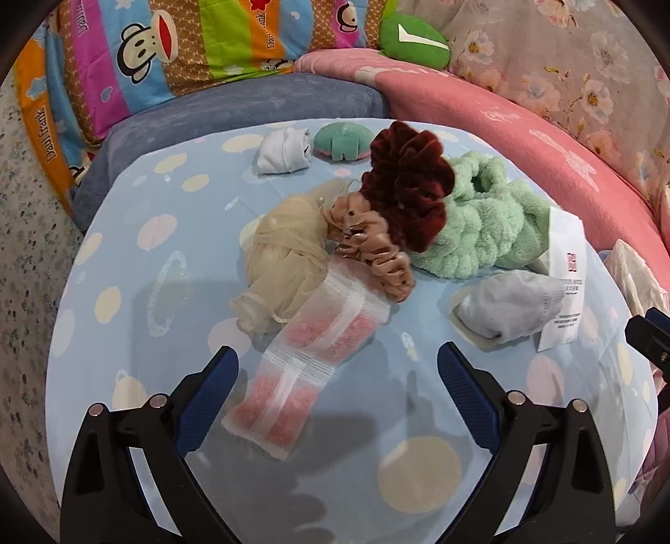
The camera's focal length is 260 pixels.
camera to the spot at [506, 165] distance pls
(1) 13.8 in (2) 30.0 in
(1)
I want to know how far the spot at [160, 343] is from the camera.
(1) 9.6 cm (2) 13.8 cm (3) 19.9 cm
(2)
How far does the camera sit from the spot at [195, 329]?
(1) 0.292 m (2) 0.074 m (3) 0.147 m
(3)
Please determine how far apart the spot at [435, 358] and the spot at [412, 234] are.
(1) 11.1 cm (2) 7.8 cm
(2)
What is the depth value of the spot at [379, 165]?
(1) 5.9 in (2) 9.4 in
(1)
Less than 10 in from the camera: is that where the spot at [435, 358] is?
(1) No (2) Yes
(2)
